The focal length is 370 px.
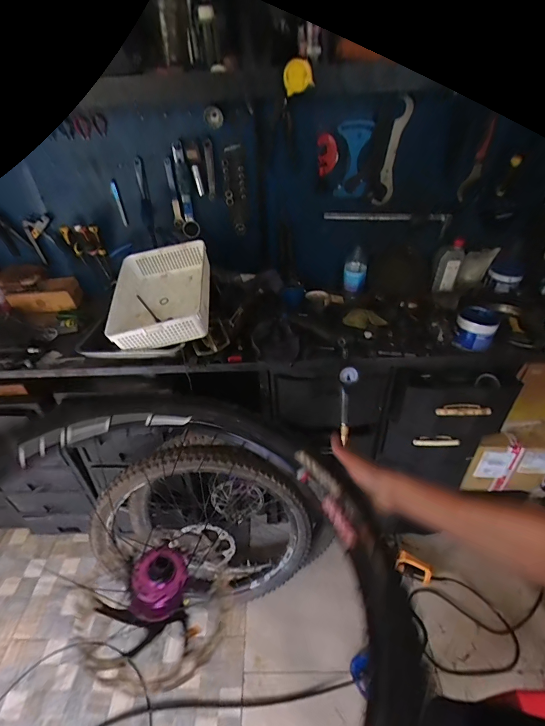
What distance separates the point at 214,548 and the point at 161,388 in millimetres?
516

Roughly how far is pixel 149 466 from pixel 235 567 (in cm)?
60.5

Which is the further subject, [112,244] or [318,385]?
[112,244]

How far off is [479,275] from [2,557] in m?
2.073

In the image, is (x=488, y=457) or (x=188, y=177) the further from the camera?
(x=488, y=457)

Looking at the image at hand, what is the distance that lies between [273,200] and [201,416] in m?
0.708

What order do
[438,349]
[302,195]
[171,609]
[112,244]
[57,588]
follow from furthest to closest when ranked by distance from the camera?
1. [57,588]
2. [112,244]
3. [302,195]
4. [438,349]
5. [171,609]

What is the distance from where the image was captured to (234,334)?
1.032 m

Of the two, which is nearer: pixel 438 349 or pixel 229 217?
pixel 438 349

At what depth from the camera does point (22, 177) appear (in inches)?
42.19

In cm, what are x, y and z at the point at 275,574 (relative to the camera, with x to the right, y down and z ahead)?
(0.9, 71.2, 124.2)

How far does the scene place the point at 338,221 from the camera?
1.185 m

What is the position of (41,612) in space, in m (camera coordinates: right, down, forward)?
(-0.818, 0.883, 1.306)

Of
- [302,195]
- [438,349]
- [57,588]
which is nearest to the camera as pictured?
[438,349]

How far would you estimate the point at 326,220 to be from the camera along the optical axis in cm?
116.4

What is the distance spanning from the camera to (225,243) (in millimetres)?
1173

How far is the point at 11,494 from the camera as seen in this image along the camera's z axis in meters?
1.342

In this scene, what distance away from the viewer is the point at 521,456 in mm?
1243

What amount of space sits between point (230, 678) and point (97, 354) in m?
1.052

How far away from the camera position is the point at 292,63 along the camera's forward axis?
0.749 meters

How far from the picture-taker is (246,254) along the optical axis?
3.878 ft

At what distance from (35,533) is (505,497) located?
188.3 cm

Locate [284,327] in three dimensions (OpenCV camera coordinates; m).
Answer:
(0.034, -0.102, 1.054)
